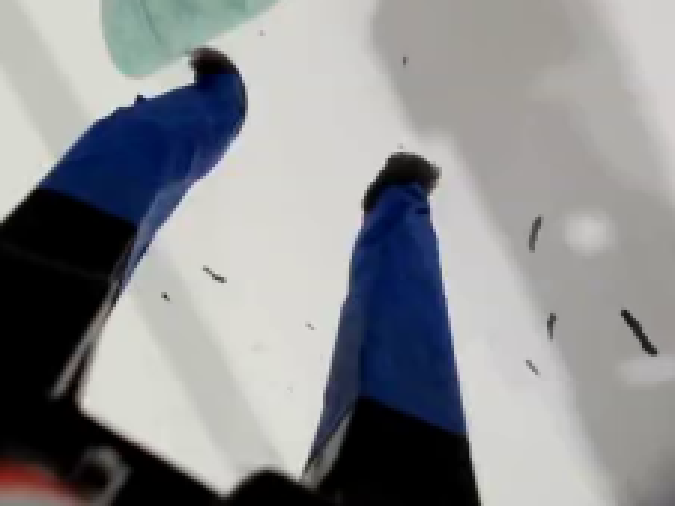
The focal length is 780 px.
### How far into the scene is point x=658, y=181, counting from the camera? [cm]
21.9 centimetres

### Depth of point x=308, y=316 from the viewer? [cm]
30.4 centimetres

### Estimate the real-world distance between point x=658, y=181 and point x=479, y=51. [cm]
6.4 centimetres

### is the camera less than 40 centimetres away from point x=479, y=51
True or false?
true

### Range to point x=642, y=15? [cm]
20.5 centimetres

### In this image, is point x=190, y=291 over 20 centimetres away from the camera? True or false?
true

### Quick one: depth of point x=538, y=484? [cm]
27.7 centimetres

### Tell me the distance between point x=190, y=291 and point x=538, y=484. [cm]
15.8 centimetres

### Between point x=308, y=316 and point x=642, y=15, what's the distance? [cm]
16.1 centimetres

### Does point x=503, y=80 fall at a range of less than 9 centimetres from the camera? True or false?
false

